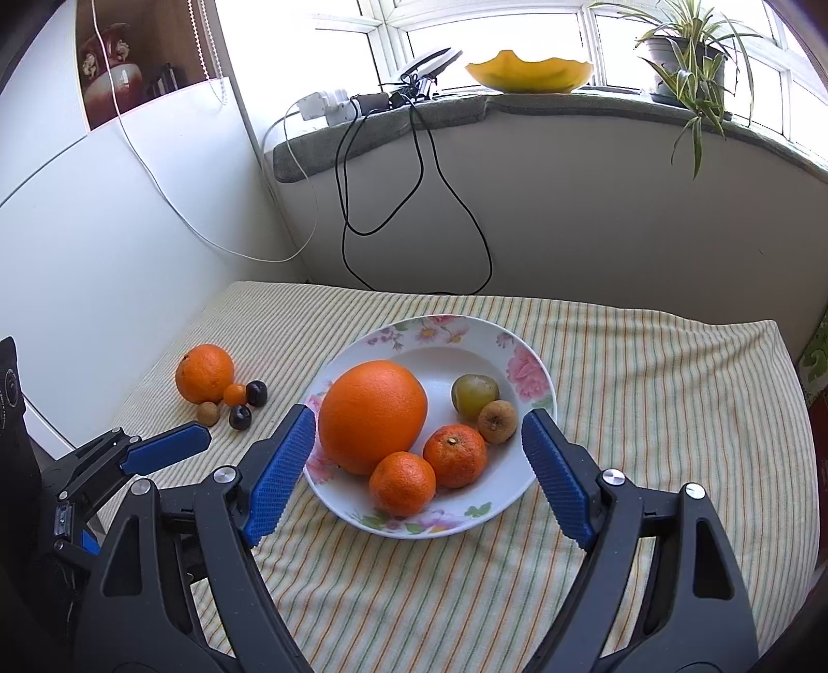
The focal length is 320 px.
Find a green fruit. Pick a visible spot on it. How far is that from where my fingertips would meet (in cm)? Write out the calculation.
Where the fingertips would meet: at (418, 415), depth ≈ 12.9 cm
Green fruit: at (472, 391), depth ≈ 20.8 cm
Forward = object depth - fingertip depth = 20.8 - 12.9 = 7.9 cm
Right of the fingertips ≈ 3.7 cm
Down from the fingertips ≈ 0.6 cm
Straight-line distance = √(forward² + right² + down²) = √(7.9² + 3.7² + 0.6²) = 8.7 cm
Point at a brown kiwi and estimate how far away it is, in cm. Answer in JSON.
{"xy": [498, 417], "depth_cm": 18.5}
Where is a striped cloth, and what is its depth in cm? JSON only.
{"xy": [671, 400], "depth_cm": 18.2}
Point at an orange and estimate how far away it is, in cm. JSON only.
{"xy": [372, 412], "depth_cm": 17.3}
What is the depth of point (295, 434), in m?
0.10
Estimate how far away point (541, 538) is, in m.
0.15
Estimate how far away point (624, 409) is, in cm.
19.5
